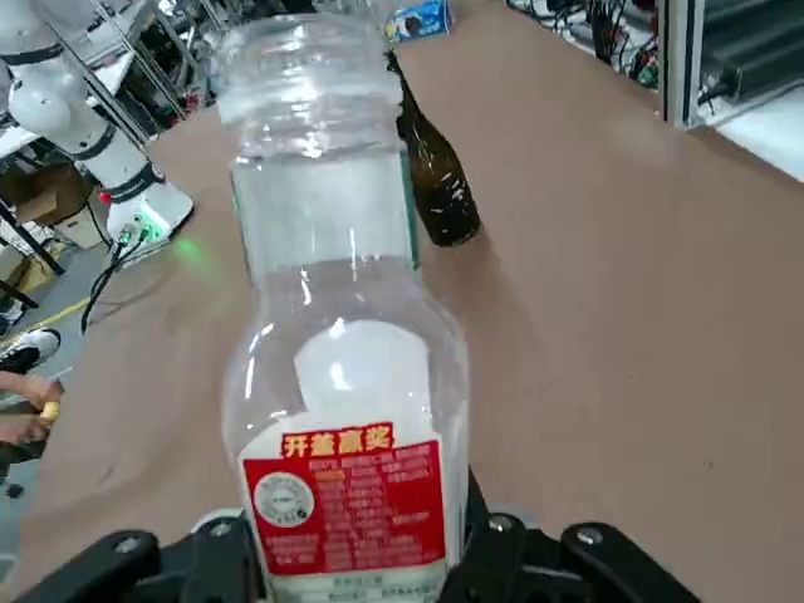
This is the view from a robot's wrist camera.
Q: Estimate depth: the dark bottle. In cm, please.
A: 70.2
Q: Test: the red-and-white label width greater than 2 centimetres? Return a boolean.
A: True
